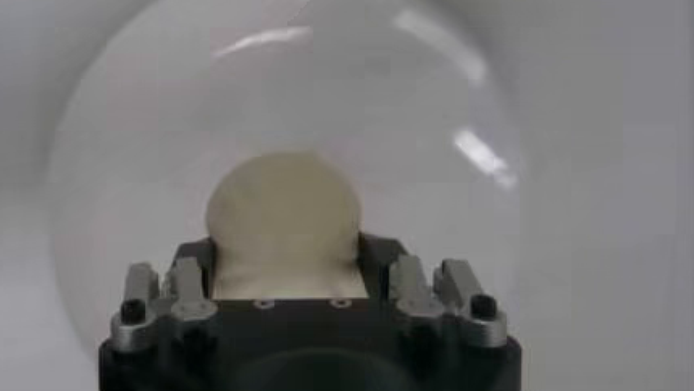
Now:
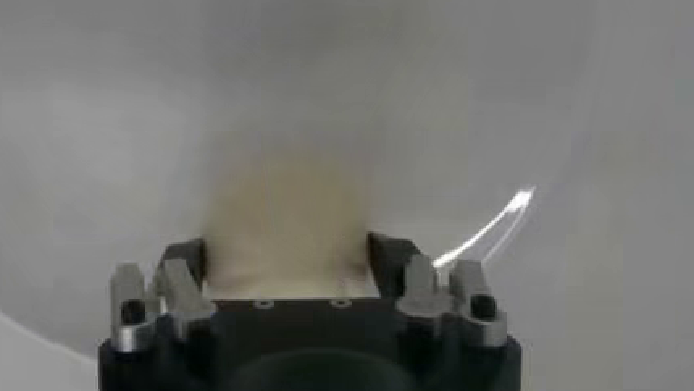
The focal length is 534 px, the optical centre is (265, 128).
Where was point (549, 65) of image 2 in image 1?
[501, 218]
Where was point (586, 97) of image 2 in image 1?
[535, 233]
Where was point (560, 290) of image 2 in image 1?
[537, 373]
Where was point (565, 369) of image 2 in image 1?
out of view
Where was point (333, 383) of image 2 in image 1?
on the gripper
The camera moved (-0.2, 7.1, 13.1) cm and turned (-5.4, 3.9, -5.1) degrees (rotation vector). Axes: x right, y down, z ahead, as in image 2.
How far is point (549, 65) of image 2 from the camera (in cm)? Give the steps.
Match in image 1: (501, 218)
Lens distortion: small
Without the rotation = (501, 218) rotated by (5.4, -3.9, 5.1) degrees = (450, 183)
Parallax in y = 183 - 65 = 118 px
Pixels from centre = 183 - 128 = 55 px
Depth = (focal length × move down - pixels from centre × move ahead) / parallax = (534 × 7.1 - 55 × 13.1) / 118 = (3791.4 - 720.5) / 118 = 3070.9 / 118 = 26.0 cm
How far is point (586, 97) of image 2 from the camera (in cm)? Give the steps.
Match in image 1: (535, 233)
Lens distortion: small
Without the rotation = (535, 233) rotated by (5.4, -3.9, 5.1) degrees = (479, 200)
Parallax in x = 479 - 586 = -107 px
Pixels from centre = 479 - 265 = 214 px
Depth = (focal length × move right - pixels from centre × move ahead) / parallax = (534 × (-0.2) - 214 × 13.1) / (-107) = (-106.8 - 2803.4) / (-107) = -2910.2 / (-107) = 27.2 cm
